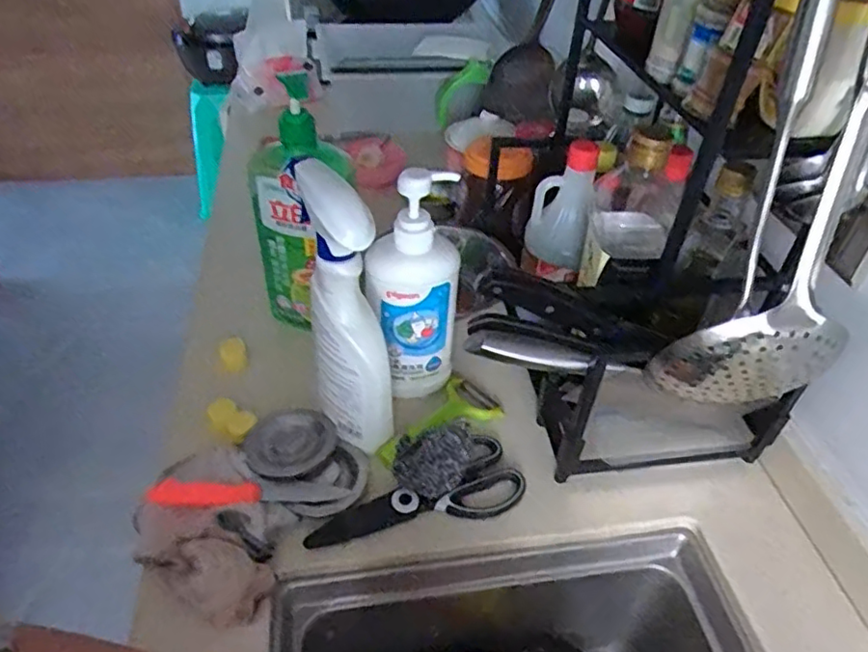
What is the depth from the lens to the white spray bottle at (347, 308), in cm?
54.3
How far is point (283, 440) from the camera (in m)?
0.571
